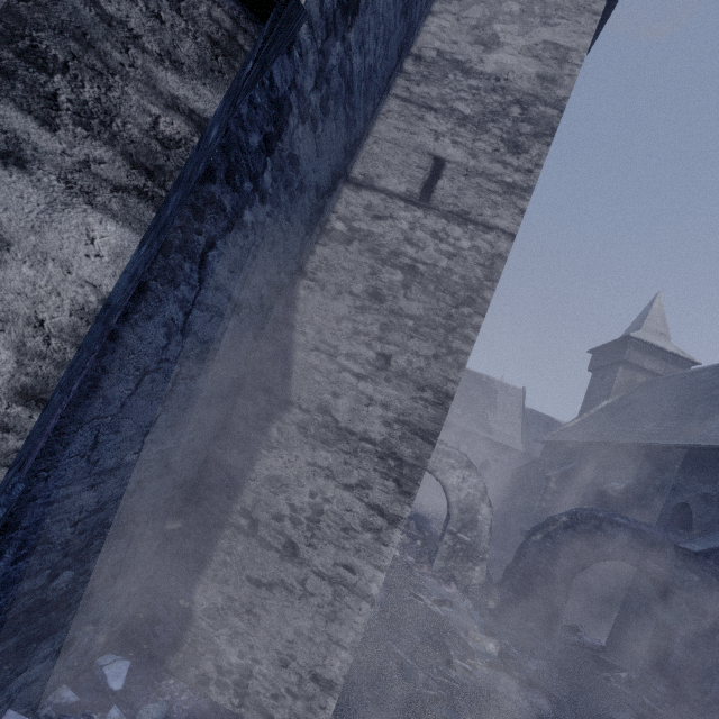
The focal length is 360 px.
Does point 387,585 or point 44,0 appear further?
point 387,585

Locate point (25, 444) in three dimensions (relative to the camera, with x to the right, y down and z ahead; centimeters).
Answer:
(-120, 30, 129)

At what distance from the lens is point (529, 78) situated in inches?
213

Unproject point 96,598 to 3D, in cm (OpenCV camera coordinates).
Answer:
(-243, 220, 331)

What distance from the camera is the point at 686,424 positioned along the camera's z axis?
1344 cm

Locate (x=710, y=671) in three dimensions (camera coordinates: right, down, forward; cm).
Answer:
(831, 738, 851)

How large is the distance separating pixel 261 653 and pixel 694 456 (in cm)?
1434

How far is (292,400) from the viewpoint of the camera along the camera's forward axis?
460 centimetres

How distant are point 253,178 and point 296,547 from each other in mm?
3952

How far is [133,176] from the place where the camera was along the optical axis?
1.34 metres

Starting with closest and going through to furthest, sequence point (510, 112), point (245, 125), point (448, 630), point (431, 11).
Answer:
1. point (245, 125)
2. point (510, 112)
3. point (431, 11)
4. point (448, 630)

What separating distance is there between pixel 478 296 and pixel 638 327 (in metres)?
25.9

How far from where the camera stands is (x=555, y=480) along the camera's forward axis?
17.6 meters

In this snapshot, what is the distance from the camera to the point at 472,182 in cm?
511

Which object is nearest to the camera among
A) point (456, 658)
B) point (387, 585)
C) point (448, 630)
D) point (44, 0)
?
point (44, 0)

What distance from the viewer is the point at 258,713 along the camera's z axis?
12.8 feet

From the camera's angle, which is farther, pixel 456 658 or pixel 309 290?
pixel 456 658

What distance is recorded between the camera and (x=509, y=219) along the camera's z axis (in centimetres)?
496

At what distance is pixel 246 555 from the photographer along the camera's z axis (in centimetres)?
425

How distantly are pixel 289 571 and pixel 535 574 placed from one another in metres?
9.40

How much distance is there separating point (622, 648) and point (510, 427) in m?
21.0

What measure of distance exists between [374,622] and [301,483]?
3717mm

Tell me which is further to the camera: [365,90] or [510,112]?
[510,112]
